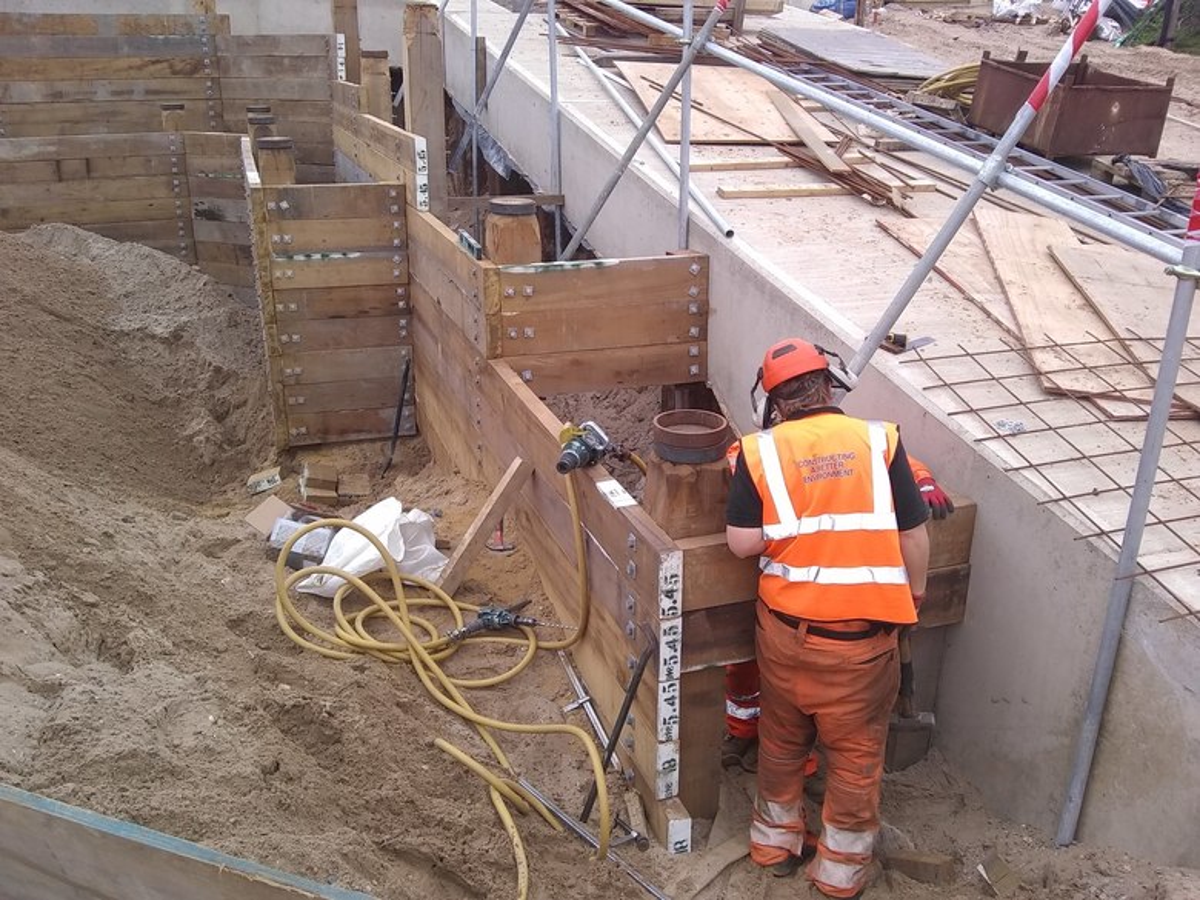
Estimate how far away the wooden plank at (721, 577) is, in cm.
401.2
